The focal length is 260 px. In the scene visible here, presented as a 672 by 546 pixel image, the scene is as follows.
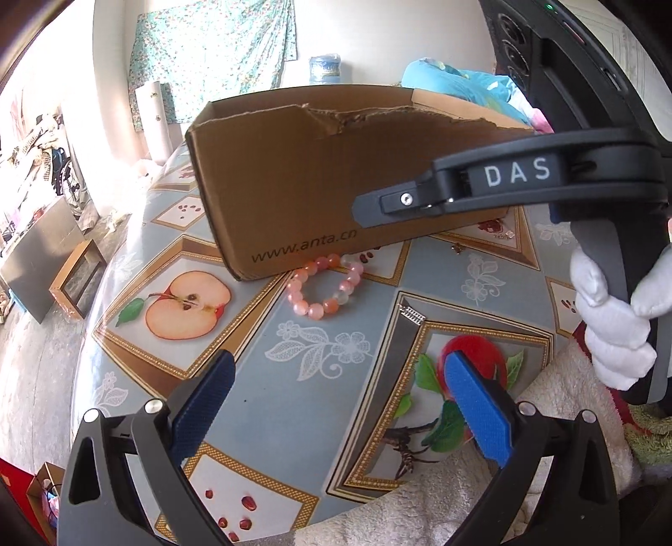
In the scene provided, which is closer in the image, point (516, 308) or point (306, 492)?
point (306, 492)

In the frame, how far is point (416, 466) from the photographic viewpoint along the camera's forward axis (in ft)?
0.331

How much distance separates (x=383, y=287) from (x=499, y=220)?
0.604 feet

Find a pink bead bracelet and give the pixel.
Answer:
(326, 290)

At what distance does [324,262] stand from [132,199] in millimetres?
1665

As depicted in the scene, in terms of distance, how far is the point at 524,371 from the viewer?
130 millimetres

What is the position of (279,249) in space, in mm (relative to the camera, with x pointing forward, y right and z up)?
(170, -38, 23)

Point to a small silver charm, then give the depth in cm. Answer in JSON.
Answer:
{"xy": [412, 314], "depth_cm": 16.3}

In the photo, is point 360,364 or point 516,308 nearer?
point 360,364

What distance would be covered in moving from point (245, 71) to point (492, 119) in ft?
6.887

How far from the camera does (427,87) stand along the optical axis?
0.454m

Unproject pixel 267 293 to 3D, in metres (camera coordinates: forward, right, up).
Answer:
(0.175, -0.048, -0.008)

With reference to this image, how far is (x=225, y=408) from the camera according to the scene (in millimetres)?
118

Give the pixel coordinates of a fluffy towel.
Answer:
(564, 386)

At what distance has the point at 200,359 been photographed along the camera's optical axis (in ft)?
0.450

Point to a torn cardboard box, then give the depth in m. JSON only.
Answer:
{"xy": [319, 181], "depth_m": 0.144}

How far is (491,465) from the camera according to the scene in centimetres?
9.1

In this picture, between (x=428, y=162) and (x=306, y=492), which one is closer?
(x=306, y=492)

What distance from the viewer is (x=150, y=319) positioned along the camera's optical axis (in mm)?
152

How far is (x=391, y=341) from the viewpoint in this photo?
0.150m

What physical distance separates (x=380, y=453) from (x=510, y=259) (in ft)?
0.667
